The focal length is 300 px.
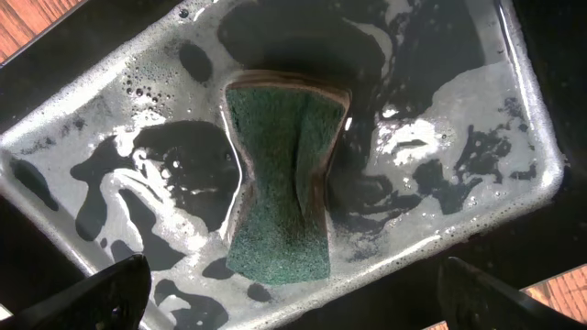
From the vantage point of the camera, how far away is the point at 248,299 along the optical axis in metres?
0.181

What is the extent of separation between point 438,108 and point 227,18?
106mm

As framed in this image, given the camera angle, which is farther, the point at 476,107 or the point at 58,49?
the point at 476,107

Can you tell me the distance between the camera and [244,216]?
134mm

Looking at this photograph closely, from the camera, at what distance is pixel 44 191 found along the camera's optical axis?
15.8 cm

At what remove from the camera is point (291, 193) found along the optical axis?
0.127 metres

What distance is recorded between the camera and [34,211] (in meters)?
0.161

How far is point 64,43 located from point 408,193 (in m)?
0.165

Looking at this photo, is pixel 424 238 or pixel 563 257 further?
pixel 424 238

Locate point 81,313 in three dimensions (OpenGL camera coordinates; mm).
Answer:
(-47, -33, -65)

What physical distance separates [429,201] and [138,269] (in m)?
0.138

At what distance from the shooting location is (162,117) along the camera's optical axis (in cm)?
14.4

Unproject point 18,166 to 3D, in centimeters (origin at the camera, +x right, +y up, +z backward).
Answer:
(-14.3, 0.0, -15.3)

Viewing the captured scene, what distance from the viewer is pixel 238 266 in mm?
142

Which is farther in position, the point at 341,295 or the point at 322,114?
the point at 341,295

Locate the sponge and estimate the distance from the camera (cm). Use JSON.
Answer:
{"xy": [279, 174], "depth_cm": 12.5}

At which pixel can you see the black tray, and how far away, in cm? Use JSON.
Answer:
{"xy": [477, 137], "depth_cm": 14.6}

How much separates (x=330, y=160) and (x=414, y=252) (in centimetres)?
7.3

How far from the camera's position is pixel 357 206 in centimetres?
15.9
